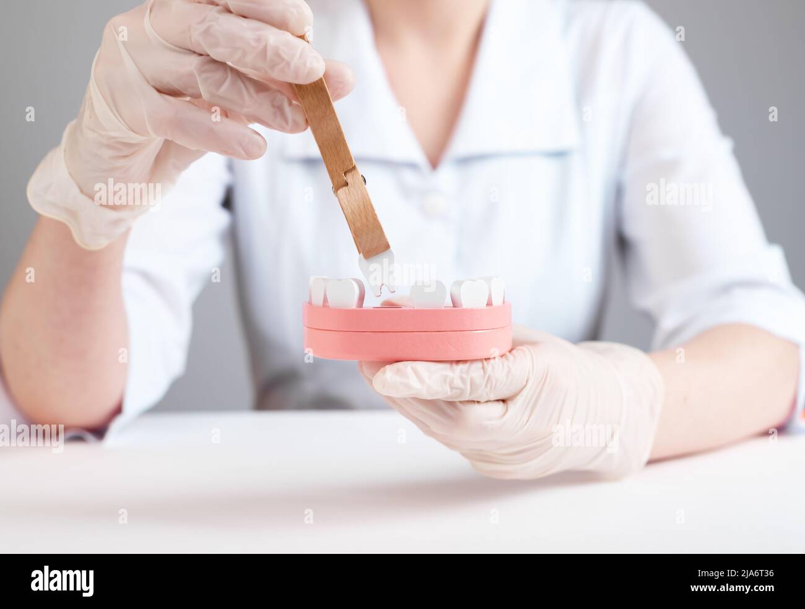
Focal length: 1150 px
How long is the pink jaw model in cm? Reply in plain English. The true length of the pink jaw model, not its pixel size, is 10.1 cm.
Find the depth of the white latex glove at column 533, row 405. [cm] Reply in plain English. Looking through the camera, the white latex glove at column 533, row 405 is about 61.0 cm away.
